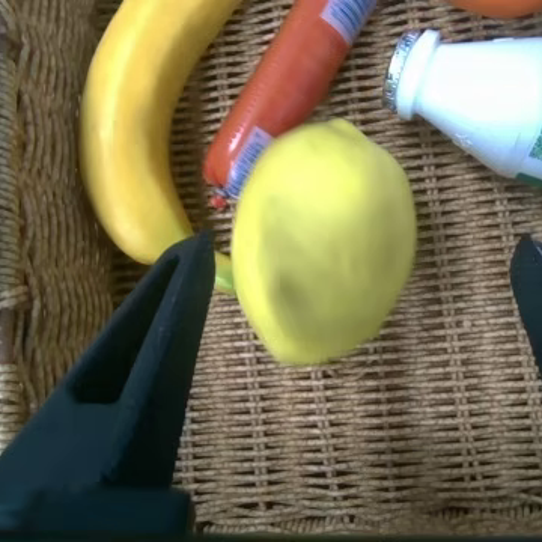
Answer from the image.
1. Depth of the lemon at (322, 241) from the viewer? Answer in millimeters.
153 millimeters
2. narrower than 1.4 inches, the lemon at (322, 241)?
no
